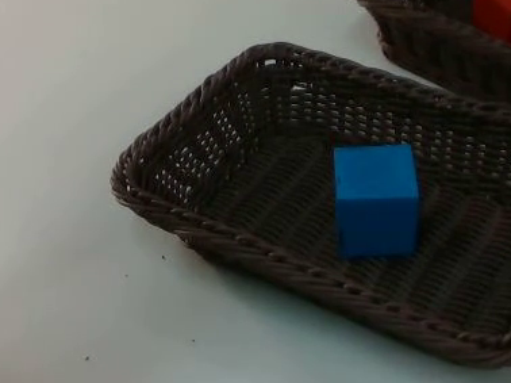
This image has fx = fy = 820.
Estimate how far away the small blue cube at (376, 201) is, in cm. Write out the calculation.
Real size ≈ 6.9 cm
Edge pixels: (374, 147), (379, 256)
Size in pixels = √((379 - 374)² + (256 - 147)²) = 109 px
Distance = focal length · real size / size in pixels = 820 · 6.9 / 109 = 51.9 cm
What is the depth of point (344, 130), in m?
0.60
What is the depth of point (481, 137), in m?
0.54
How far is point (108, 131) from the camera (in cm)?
65.4
